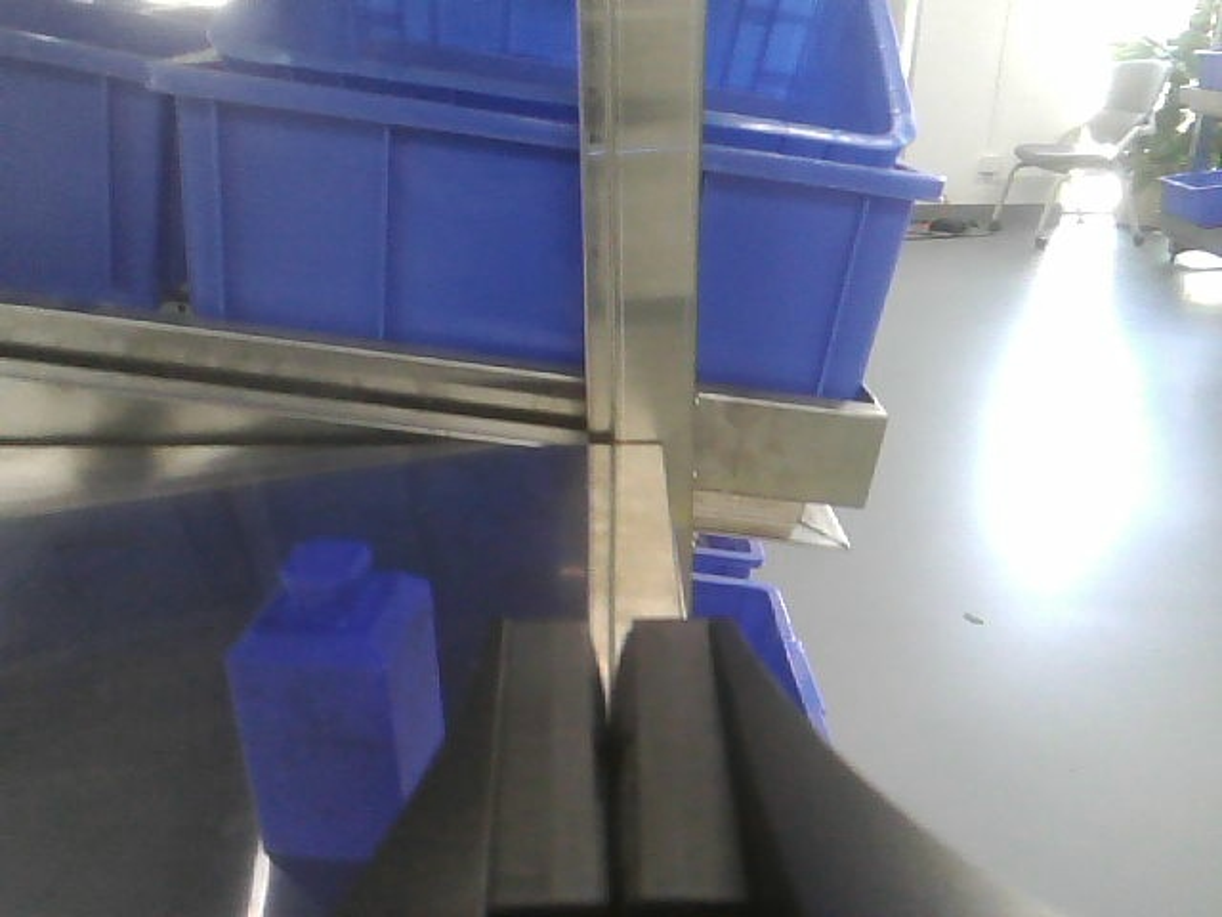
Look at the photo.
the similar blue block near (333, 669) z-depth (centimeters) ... 25.7
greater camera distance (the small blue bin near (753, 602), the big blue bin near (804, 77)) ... small blue bin
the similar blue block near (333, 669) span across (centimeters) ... 5.9
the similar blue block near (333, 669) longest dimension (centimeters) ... 9.5
